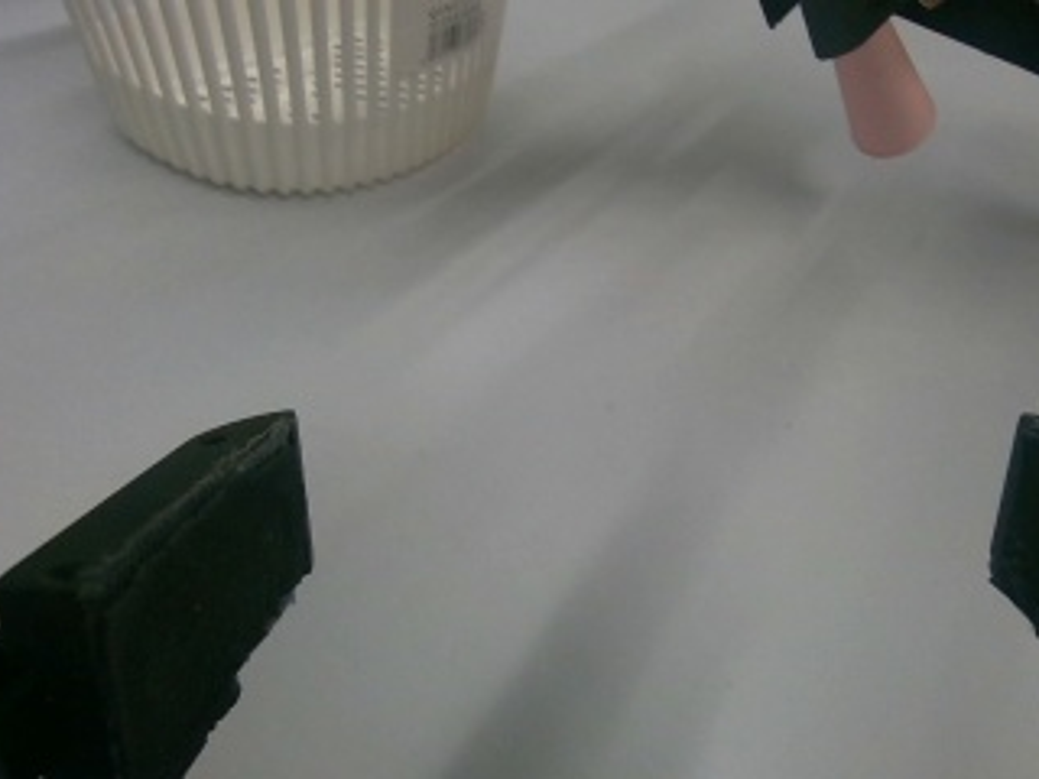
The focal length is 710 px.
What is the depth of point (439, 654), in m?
0.163
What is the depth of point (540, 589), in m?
0.179
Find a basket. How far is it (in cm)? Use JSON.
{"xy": [290, 89], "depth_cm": 21.4}
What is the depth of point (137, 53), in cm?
20.7
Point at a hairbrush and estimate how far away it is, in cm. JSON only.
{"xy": [888, 105], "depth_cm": 25.1}
